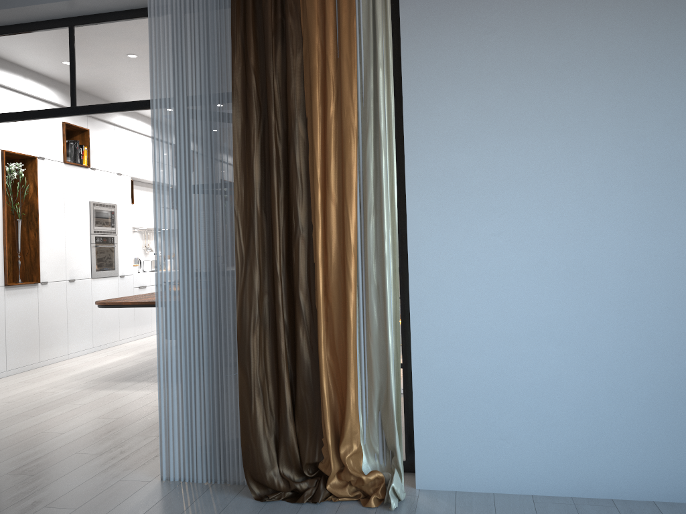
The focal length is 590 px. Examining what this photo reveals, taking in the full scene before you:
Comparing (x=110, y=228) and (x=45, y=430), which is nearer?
(x=45, y=430)

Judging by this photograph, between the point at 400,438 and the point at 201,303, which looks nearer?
the point at 400,438

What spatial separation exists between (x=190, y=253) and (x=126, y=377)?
339 centimetres

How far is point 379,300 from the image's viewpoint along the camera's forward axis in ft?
9.67

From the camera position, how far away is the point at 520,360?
9.47 feet

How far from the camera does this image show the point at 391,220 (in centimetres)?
297

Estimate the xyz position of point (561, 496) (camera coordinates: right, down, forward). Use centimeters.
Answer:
(104, 122, 285)

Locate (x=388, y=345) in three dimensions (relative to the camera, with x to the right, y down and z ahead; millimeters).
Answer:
(218, 504, 2868)

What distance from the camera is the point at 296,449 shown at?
294 centimetres

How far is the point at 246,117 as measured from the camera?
3027 mm

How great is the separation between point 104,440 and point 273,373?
1.70m

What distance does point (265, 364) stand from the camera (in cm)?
298

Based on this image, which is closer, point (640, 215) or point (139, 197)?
point (640, 215)

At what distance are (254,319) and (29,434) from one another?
2304 millimetres

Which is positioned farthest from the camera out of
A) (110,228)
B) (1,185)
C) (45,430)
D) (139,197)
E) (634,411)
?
(139,197)

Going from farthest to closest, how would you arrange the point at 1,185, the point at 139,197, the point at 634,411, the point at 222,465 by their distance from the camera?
the point at 139,197
the point at 1,185
the point at 222,465
the point at 634,411

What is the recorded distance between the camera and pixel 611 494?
280cm

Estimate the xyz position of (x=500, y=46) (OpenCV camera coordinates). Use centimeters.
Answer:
(78, -96, 292)

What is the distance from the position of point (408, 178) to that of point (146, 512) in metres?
2.05

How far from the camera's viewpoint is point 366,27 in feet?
9.84

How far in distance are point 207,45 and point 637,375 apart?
273cm

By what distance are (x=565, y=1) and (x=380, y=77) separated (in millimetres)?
950

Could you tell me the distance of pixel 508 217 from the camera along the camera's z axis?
290 cm
